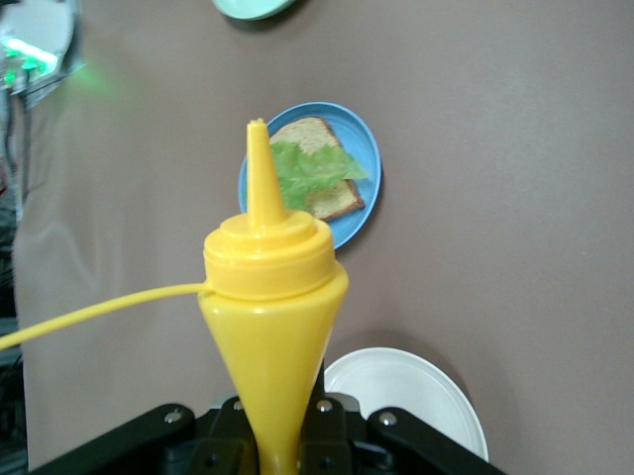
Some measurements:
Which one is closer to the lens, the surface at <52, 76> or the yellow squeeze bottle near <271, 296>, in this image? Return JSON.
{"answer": "yellow squeeze bottle near <271, 296>"}
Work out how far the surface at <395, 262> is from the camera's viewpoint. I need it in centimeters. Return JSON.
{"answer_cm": 43.8}
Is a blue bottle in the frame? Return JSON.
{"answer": false}
